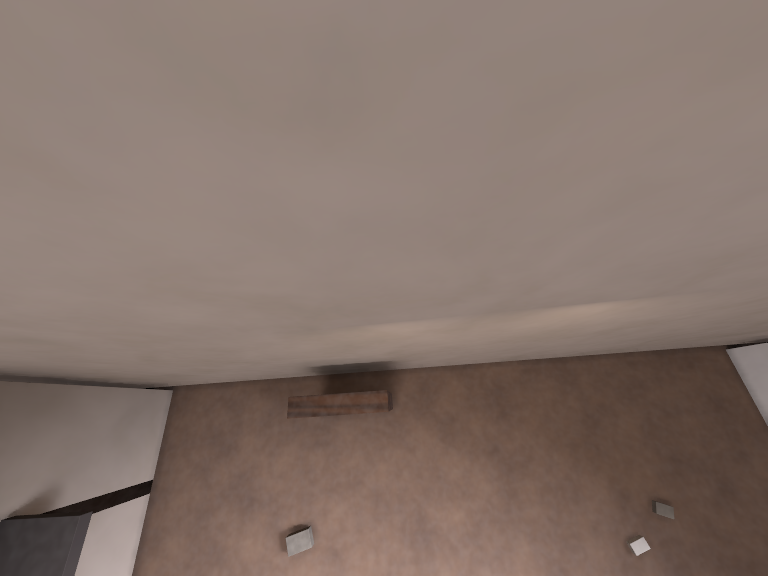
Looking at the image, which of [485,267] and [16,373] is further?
[16,373]

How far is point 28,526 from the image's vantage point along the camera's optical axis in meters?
1.108

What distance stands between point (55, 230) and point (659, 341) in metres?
2.328

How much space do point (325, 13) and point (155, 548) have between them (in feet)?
8.750

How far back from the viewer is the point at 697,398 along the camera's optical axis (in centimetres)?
177.9

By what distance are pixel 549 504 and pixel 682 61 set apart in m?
2.159

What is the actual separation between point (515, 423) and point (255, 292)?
6.189 ft

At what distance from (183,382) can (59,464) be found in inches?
24.27

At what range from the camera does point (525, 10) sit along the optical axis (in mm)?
175

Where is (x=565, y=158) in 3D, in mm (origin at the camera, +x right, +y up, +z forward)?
(191, 136, 288)

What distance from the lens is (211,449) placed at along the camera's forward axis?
1850 millimetres

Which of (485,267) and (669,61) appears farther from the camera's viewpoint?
(485,267)

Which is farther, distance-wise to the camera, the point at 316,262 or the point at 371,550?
the point at 371,550

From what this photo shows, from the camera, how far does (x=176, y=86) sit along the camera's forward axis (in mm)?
202

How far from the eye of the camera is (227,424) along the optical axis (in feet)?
6.248

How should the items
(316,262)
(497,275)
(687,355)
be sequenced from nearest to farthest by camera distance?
(316,262), (497,275), (687,355)

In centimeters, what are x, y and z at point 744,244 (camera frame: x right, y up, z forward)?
(65.8, 7.9, 49.9)

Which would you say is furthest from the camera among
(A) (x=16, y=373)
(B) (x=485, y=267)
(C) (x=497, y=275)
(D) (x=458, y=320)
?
(A) (x=16, y=373)

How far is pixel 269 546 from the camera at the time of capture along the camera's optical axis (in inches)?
64.10

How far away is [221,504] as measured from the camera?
1725 millimetres

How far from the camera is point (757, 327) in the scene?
132.3 cm

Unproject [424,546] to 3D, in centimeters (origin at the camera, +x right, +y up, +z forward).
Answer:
(23.4, -149.4, 158.1)

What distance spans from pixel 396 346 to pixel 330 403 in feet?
1.587
